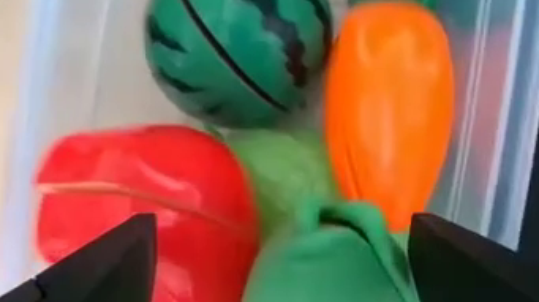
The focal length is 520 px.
The planar move that aligns the end effector with the striped watermelon @ (236, 32) is 0.5 inches left and 1.5 inches up.
Measured from the fingertips in the gripper frame, the orange carrot @ (389, 111) lies 0.9 inches right, 0.9 inches up and 0.7 inches forward.
